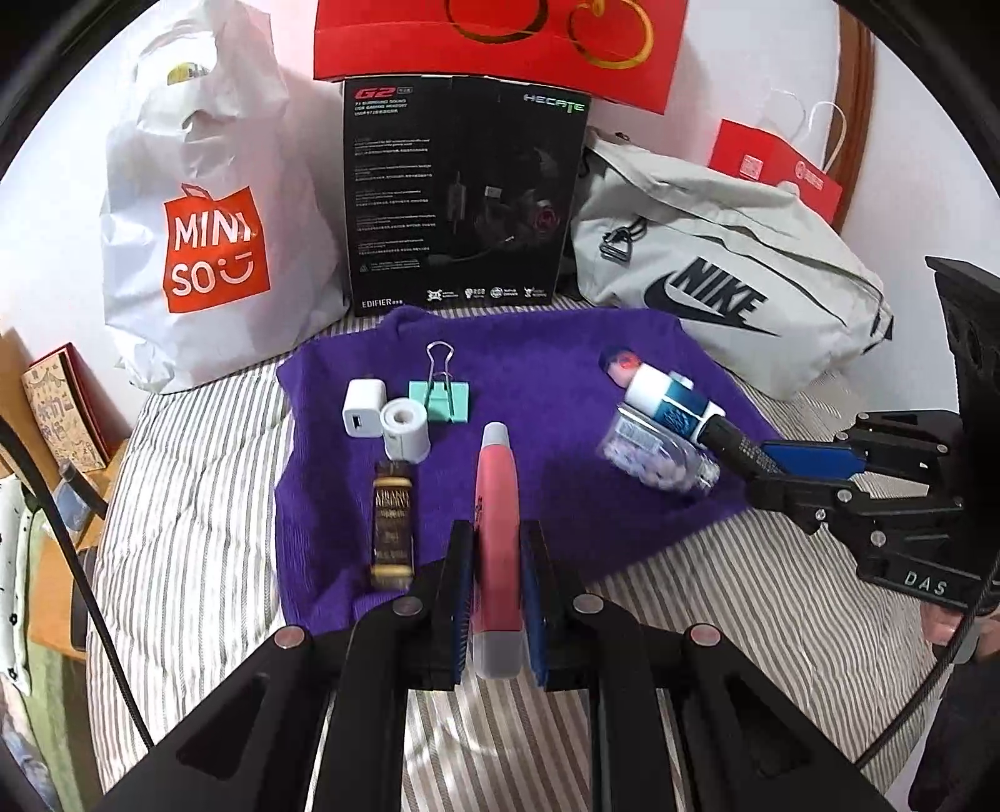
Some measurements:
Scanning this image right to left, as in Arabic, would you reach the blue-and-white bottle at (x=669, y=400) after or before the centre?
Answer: before
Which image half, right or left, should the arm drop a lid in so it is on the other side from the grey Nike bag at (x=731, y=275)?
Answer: left
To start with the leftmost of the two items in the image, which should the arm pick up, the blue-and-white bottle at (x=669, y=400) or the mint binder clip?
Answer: the mint binder clip
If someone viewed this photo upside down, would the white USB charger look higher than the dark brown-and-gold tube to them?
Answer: no
